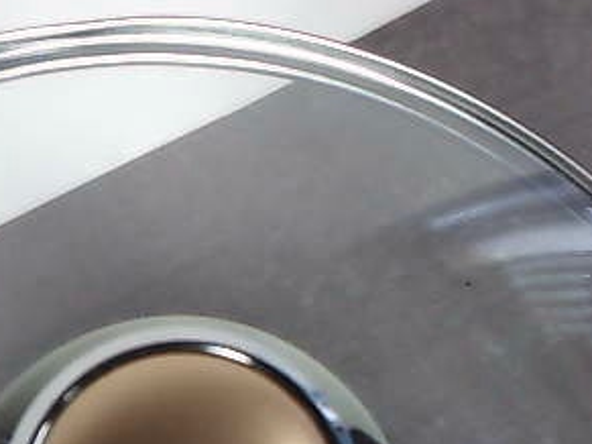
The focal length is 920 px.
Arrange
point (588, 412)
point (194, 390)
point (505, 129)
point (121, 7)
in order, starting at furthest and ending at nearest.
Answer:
point (121, 7)
point (588, 412)
point (505, 129)
point (194, 390)

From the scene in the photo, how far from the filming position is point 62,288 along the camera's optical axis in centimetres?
75.2

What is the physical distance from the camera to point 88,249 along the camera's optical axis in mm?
778

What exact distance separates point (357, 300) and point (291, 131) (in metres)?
0.199

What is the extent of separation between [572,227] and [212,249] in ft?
1.904

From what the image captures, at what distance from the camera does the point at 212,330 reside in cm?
11.2

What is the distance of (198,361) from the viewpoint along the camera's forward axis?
107mm

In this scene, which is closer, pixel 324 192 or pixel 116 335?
pixel 116 335

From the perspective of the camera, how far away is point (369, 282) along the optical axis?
71.5 cm

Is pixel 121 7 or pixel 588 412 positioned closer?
pixel 588 412

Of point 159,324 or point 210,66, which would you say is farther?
point 210,66

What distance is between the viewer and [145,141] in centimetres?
86.0

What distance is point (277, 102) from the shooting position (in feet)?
2.850

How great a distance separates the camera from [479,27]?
919 mm

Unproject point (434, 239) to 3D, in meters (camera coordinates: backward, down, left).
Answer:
(-0.732, 0.014, -0.106)

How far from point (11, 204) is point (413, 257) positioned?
14.12 inches

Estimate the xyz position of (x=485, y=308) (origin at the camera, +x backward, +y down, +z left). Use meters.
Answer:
(-0.685, 0.063, -0.135)

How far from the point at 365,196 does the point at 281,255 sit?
8.7 centimetres

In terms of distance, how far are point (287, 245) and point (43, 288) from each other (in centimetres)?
20.7

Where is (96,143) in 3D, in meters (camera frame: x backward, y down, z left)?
(-0.827, -0.072, 0.180)

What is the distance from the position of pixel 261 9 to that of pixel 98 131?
7.03 inches

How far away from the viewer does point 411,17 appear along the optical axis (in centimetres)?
94.0

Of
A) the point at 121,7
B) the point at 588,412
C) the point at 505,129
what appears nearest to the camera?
the point at 505,129
